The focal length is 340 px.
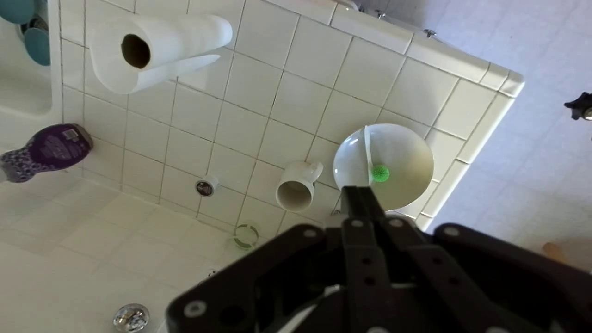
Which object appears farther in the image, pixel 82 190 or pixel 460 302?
pixel 82 190

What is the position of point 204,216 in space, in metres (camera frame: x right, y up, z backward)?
(-0.259, -0.132, -0.932)

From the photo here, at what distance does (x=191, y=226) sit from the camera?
0.916 meters

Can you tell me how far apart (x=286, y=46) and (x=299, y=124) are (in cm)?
16.8

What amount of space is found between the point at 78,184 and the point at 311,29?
0.750m

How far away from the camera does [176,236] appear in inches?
34.31

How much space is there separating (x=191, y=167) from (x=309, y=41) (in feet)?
1.411

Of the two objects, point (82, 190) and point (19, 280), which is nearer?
point (19, 280)

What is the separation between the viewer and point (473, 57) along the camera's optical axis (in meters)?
0.660

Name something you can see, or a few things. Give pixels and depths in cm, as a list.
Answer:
- matt white paper roll [189,34]: 53.4 cm
- shiny purple plastic bottle [62,147]: 80.3 cm
- glossy round white bowl [409,148]: 72.5 cm

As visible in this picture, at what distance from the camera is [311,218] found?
0.877 meters

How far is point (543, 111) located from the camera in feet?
5.245

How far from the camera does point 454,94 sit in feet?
2.231

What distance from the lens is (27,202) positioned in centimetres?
83.0

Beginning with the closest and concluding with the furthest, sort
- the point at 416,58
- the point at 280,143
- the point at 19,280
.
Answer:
the point at 19,280 → the point at 416,58 → the point at 280,143

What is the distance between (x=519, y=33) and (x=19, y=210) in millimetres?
1875

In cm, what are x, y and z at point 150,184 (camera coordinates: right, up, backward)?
(-40.0, -4.4, -91.4)

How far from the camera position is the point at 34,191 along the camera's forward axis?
0.864 meters
